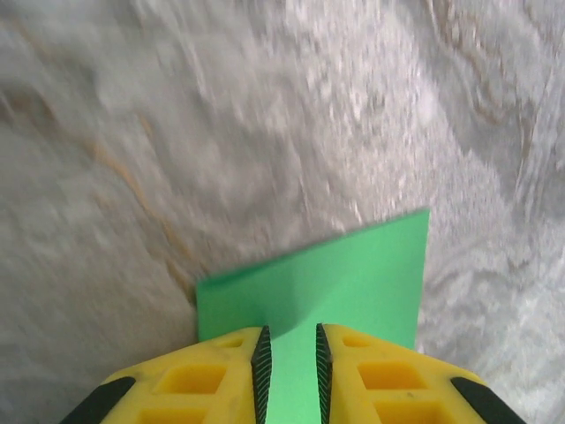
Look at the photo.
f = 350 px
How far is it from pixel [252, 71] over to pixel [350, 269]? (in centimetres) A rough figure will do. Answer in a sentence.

Going straight from pixel [252, 71] to pixel [350, 269] covers 7cm.

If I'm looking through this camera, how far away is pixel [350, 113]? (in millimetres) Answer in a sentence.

The estimated depth of pixel [350, 113] from the camera is 97mm.

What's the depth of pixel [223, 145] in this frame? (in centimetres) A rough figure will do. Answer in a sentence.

From the lens, pixel [223, 145] is about 8cm away.

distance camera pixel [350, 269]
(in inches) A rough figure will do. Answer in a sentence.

From the viewpoint of this photo, pixel [350, 269] is 4in away.

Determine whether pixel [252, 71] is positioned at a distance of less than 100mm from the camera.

yes

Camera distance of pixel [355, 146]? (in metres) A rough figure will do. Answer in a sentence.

From the viewpoint of this photo, pixel [355, 146] is 0.10m away.

